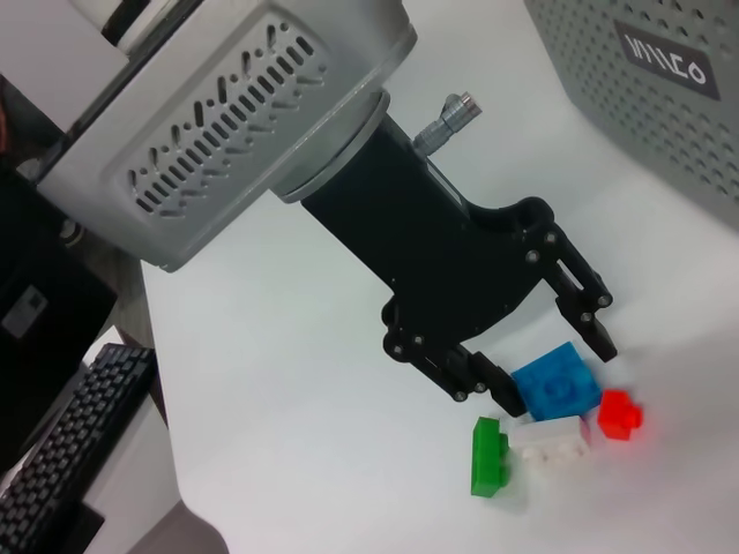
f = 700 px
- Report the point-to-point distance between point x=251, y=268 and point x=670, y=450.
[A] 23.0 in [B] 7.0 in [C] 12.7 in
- [C] 12.7 in
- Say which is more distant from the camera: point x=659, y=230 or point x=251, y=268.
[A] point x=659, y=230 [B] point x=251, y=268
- [B] point x=251, y=268
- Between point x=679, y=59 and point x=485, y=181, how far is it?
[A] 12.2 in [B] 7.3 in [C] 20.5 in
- [B] 7.3 in
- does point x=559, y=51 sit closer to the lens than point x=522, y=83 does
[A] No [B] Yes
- [B] Yes
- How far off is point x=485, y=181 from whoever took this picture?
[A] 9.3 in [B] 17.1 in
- [B] 17.1 in
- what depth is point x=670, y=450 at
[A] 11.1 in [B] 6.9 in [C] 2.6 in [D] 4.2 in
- [A] 11.1 in
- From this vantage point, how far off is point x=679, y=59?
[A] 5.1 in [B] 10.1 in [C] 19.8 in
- [B] 10.1 in
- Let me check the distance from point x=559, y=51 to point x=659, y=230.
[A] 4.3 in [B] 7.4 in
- [A] 4.3 in
